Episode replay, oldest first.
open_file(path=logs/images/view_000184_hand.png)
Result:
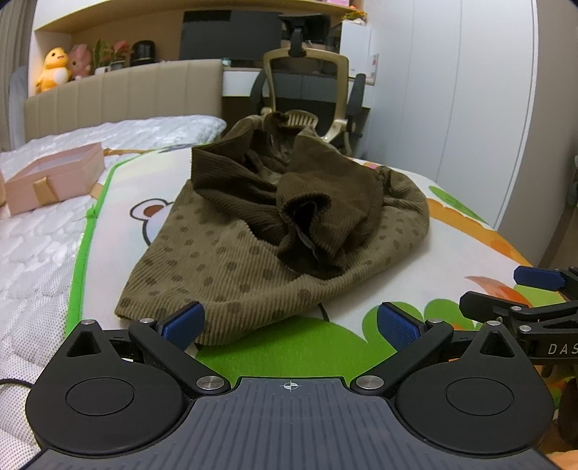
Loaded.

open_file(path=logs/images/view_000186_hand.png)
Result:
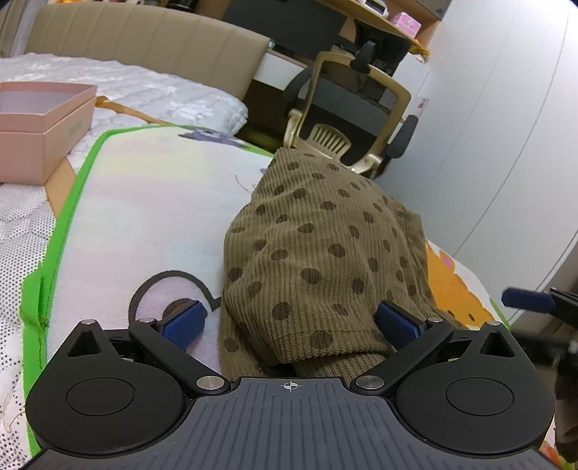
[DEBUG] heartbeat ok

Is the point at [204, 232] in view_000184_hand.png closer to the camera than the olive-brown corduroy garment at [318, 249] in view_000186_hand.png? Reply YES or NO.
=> NO.
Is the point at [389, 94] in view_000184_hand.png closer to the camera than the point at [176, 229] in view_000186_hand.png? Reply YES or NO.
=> NO.
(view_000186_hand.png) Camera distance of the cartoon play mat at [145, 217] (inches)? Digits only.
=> 7.7
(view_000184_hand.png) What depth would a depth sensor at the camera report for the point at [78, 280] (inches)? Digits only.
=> 8.2
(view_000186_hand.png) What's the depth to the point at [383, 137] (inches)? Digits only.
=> 41.4
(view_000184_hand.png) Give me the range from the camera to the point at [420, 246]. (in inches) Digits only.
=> 13.4
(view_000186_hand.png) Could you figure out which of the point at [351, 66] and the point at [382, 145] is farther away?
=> point at [382, 145]
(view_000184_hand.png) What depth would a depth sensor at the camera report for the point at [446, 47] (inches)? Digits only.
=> 29.9
